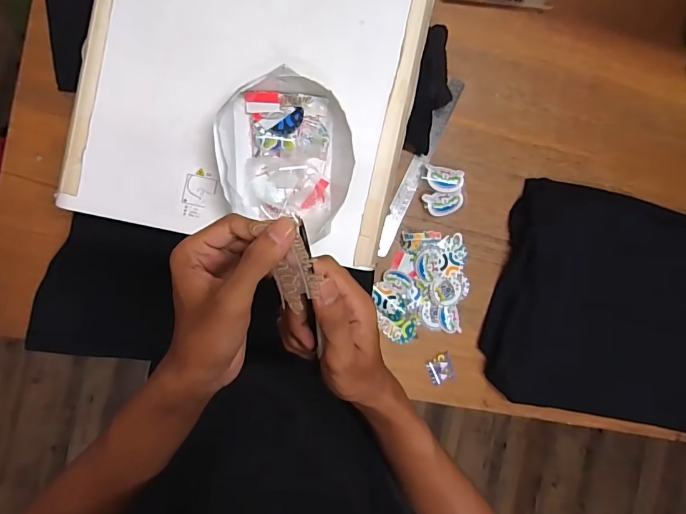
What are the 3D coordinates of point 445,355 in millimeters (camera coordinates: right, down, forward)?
(176, 171, 756)

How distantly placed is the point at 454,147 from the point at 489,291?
25.7 cm

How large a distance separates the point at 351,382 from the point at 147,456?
0.16 m

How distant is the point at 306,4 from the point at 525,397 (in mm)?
718

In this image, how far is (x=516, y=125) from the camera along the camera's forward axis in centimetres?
75.5

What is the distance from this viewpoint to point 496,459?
166.4 centimetres

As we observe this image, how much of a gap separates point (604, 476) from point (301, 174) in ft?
6.28

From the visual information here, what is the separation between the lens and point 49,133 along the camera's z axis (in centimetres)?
62.6

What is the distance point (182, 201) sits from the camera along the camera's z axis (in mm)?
507

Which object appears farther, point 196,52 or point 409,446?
point 196,52

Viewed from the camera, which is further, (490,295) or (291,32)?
(490,295)

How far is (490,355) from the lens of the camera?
0.76 m

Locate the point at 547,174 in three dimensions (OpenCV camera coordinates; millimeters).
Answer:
(353, -143, 771)

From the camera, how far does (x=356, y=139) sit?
541 mm

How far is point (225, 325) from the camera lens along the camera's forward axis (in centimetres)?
26.9

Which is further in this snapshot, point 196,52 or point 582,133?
point 582,133

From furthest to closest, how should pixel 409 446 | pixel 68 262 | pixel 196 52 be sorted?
1. pixel 68 262
2. pixel 196 52
3. pixel 409 446

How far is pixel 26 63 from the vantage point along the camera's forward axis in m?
0.60

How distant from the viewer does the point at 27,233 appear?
622mm

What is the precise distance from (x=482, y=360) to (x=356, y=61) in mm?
537

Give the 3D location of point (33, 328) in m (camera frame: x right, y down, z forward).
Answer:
(-0.468, 0.108, 0.611)

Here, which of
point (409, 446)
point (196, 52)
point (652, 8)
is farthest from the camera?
point (652, 8)

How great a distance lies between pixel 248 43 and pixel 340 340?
0.39 meters
